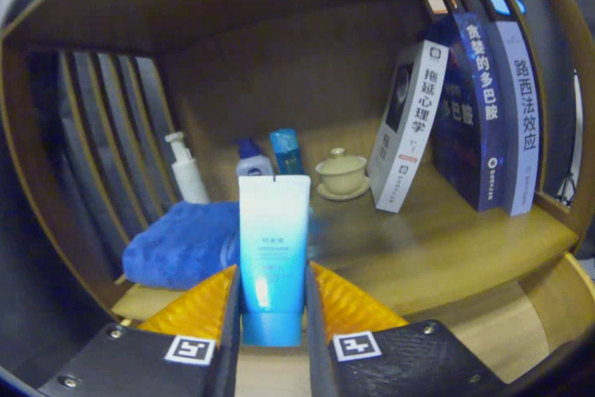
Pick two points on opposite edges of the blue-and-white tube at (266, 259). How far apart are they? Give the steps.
Actual span ≈ 3.2 cm
Opposite edges: (239, 259), (306, 259)
Span in pixels = 306 - 239 = 67 px
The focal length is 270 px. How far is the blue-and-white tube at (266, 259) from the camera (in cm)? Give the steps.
Depth = focal length · actual span / span in pixels = 270 · 3.2 / 67 = 12.9 cm
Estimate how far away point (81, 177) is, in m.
0.56
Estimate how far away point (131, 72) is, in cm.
37.6
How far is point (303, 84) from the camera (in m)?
0.45
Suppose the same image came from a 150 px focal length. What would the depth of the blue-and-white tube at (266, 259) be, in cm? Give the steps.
Depth = focal length · actual span / span in pixels = 150 · 3.2 / 67 = 7.2 cm
